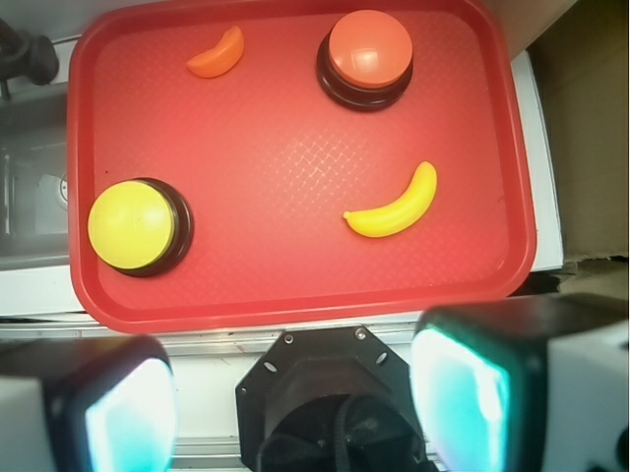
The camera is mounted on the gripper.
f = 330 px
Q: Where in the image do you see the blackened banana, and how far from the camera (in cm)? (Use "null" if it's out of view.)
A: null
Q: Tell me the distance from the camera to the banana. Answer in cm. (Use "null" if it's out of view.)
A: 28.4
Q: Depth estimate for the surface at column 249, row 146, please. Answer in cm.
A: 29.9
